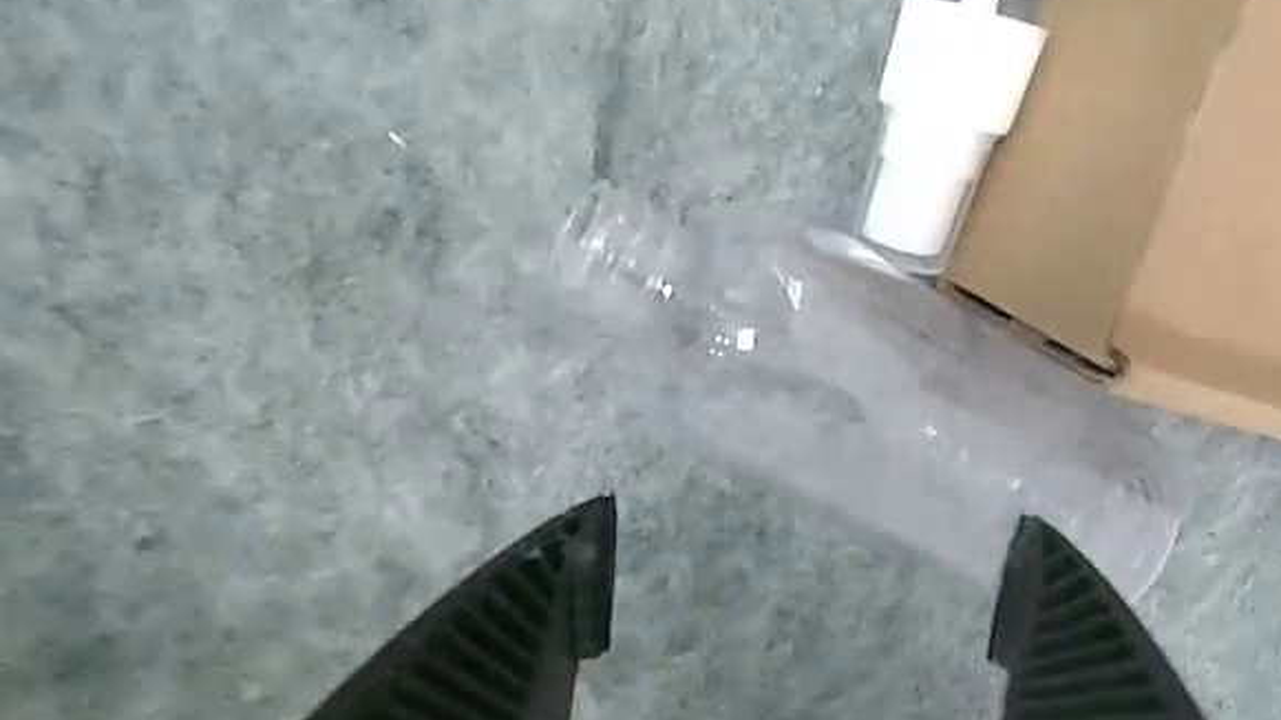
(1) To bring the bottle at (842, 378) toward the grey felt at (292, 385), should the gripper drag it rightward in the image?
a: yes
b: no
Solution: b
(2) After img = np.fliplr(img), which side of the grey felt at (292, 385) is the bottle at (842, 378) on, left or right?
a: left
b: right
Solution: a
